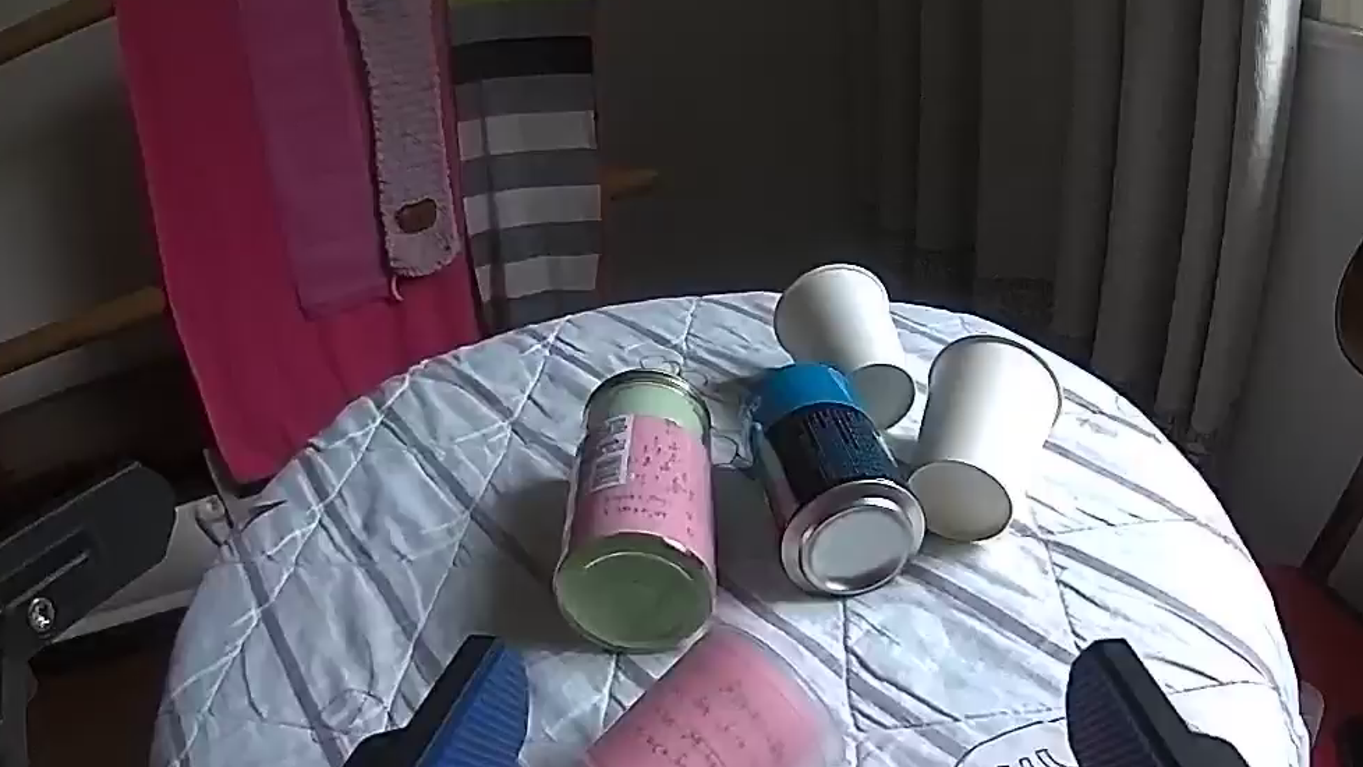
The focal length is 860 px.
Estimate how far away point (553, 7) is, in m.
1.105
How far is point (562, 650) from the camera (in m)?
0.368
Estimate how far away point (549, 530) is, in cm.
44.1
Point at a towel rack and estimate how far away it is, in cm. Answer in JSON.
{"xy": [138, 308], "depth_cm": 101.2}
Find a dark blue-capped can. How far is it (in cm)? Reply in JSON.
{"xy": [850, 522], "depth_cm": 37.0}
